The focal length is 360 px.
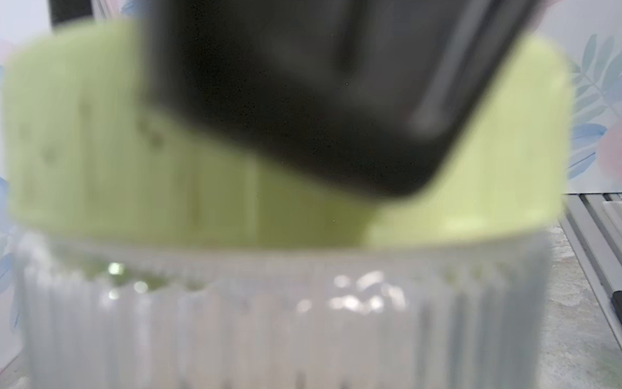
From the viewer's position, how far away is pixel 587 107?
53.8 cm

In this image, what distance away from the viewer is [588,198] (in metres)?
0.583

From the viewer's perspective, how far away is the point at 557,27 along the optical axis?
0.502m

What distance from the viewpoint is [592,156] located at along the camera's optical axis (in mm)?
566

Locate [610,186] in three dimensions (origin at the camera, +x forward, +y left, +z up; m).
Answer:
(0.580, -0.444, 0.009)

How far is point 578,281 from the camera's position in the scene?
0.454 meters

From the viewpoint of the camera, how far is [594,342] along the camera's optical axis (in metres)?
0.386

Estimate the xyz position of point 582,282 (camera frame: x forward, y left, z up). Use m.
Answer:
(0.453, -0.319, -0.099)

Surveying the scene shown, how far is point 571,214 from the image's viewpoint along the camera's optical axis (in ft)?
1.828

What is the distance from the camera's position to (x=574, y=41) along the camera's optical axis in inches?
19.90

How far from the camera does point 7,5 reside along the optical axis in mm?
504
